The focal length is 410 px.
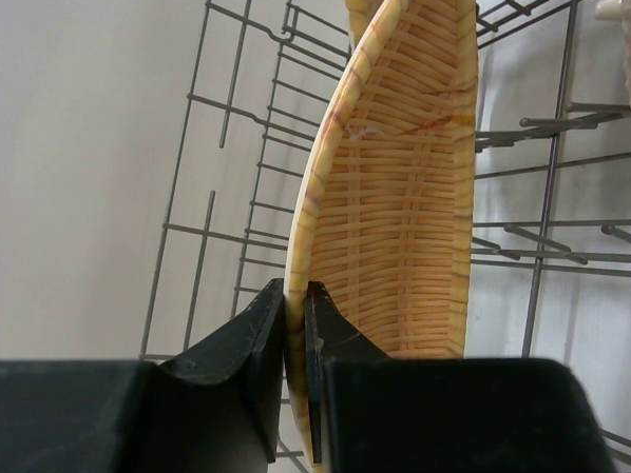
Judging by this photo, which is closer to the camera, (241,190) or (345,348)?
(345,348)

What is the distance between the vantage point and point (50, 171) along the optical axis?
0.40m

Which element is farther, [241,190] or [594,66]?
[241,190]

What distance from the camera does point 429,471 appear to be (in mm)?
29

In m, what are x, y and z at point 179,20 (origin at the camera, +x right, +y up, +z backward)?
(-0.152, 0.242, -0.465)

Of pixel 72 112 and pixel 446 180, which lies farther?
pixel 72 112

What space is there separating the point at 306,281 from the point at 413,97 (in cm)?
8.1

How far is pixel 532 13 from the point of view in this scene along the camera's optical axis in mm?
355

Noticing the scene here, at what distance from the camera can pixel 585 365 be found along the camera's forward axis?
10.17 inches

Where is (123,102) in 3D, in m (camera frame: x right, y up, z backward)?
(-0.201, 0.141, -0.436)

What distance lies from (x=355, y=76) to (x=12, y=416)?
11.4 centimetres

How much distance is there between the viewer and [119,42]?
17.18 inches

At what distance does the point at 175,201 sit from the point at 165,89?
0.15m

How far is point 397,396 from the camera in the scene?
0.105 ft

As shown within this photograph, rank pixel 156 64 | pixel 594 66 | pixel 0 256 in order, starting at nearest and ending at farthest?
pixel 594 66 < pixel 0 256 < pixel 156 64

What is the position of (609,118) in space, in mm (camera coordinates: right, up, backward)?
(195, 79, -272)

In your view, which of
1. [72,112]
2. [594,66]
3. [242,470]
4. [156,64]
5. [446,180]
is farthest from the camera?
[156,64]

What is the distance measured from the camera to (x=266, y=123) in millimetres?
416

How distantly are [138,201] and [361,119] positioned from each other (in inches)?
13.97

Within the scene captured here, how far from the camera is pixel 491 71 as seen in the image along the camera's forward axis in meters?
0.38

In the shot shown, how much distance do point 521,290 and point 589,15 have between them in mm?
212

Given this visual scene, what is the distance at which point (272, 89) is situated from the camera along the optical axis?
42.8 cm

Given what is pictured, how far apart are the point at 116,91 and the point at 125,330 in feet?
0.82
